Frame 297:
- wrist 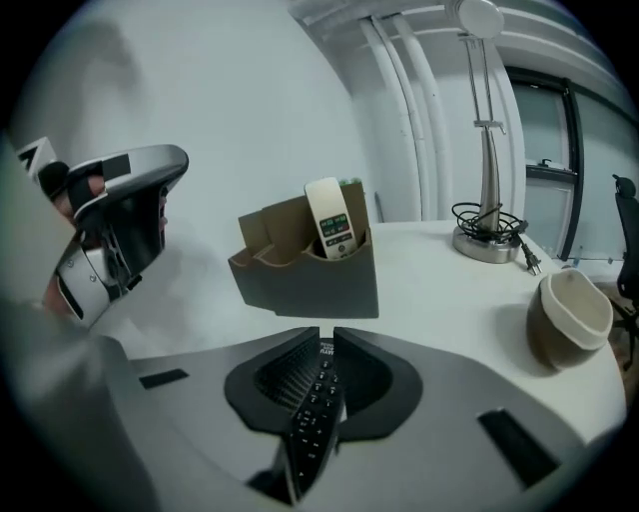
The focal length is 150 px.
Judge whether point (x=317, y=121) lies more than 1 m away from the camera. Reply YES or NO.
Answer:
NO
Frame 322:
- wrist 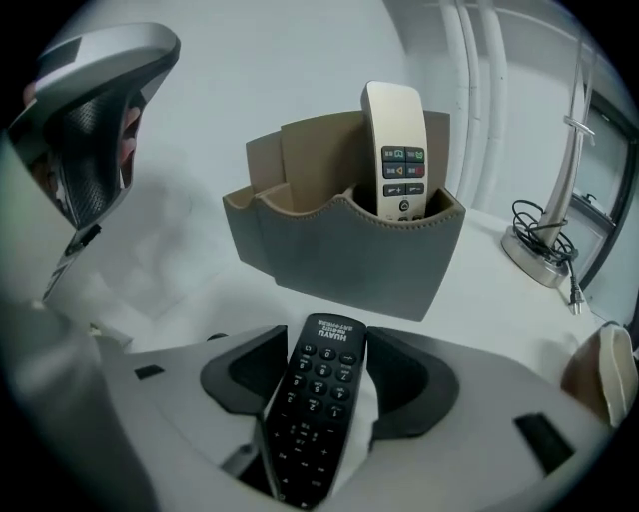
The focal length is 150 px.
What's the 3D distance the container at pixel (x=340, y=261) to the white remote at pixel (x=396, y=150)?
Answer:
0.091 m
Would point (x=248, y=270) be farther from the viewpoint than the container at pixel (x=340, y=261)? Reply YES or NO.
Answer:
YES
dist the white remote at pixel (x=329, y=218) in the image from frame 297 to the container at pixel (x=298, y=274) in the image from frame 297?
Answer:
0.081 m
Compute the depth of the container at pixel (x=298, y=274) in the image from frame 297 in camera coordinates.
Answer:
0.192 m
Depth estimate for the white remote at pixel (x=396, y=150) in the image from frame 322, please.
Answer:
0.083 m
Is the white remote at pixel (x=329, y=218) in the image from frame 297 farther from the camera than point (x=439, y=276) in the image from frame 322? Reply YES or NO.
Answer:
YES
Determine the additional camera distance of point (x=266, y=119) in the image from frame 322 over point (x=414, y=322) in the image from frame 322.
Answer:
0.068 m
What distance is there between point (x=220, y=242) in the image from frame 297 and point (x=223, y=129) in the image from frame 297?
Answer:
0.239 m
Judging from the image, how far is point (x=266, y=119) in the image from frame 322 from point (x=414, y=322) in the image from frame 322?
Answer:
0.332 m
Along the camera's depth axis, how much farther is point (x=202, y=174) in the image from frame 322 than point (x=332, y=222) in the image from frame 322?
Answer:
0.043 m
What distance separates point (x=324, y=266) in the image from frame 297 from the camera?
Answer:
0.178 m
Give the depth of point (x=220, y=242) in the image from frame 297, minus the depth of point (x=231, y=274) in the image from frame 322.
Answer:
0.049 m
